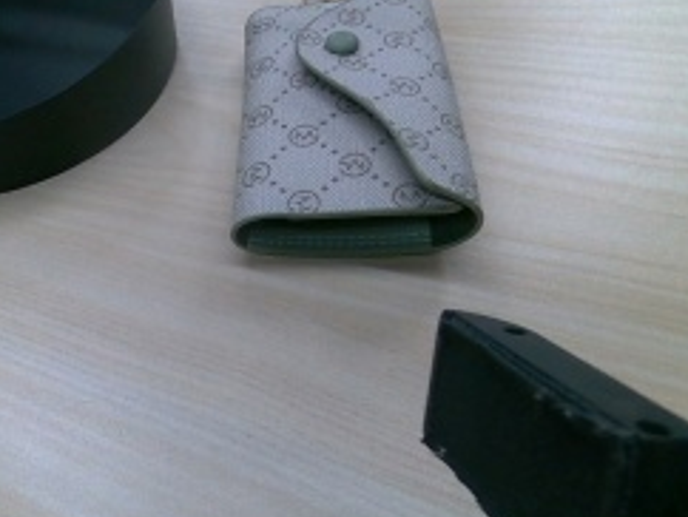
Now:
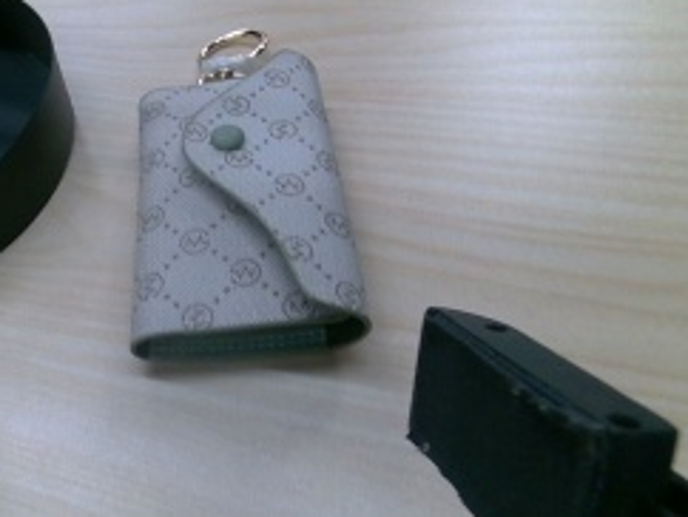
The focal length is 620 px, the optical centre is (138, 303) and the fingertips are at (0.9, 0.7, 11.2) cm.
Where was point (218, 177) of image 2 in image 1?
[332, 75]
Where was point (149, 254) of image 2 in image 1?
[256, 146]
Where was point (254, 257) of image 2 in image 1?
[364, 151]
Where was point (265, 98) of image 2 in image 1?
[381, 12]
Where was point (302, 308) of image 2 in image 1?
[413, 197]
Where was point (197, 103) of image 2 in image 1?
[310, 16]
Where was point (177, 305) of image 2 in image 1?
[283, 191]
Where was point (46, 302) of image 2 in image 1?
[144, 197]
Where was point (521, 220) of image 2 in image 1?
[641, 147]
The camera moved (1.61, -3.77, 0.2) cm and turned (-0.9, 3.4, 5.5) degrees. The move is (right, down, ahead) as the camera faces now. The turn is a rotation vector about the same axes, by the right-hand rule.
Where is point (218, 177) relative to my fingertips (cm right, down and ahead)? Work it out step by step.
In image 1: (332, 75)
Lens distortion: small
Corrected for the turn = (332, 75) rotated by (0.9, -3.4, -5.5) degrees = (271, 52)
Shift in y = 52 - 177 = -125 px
Pixels from centre = 52 - 303 = -251 px
Depth = (focal length * move down - pixels from centre * move ahead) / shift = (620 * (-3.77) - (-251) * 0.2) / (-125) = (-2337.4 - (-50.2)) / (-125) = -2287.2 / (-125) = 18.3 cm
Right of the camera = (x - centre x) * depth / focal length = (218 - 138) * 18.3 / 620 = 2.4 cm
Down from the camera = (y - centre y) * depth / focal length = (177 - 303) * 18.3 / 620 = -3.7 cm
Offset = (right, down, depth) - fingertips = (2.4, -3.7, 18.3) - (0.9, 0.7, 11.2) = (1.5, -4.4, 7.1) cm
Would the fingertips close on that exact spot? no
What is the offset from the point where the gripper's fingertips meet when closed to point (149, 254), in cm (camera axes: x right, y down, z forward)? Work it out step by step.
In image 1: (256, 146)
Lens distortion: small
Corrected for the turn = (256, 146) rotated by (0.9, -3.4, -5.5) degrees = (203, 128)
Shift in y = 128 - 254 = -126 px
Pixels from centre = 128 - 303 = -175 px
Depth = (focal length * move down - pixels from centre * move ahead) / shift = (620 * (-3.77) - (-175) * 0.2) / (-126) = (-2337.4 - (-35)) / (-126) = -2302.4 / (-126) = 18.3 cm
Right of the camera = (x - centre x) * depth / focal length = (149 - 138) * 18.3 / 620 = 0.3 cm
Down from the camera = (y - centre y) * depth / focal length = (254 - 303) * 18.3 / 620 = -1.4 cm
Offset = (right, down, depth) - fingertips = (0.3, -1.4, 18.3) - (0.9, 0.7, 11.2) = (-0.6, -2.1, 7.1) cm
Would the fingertips close on that exact spot? no
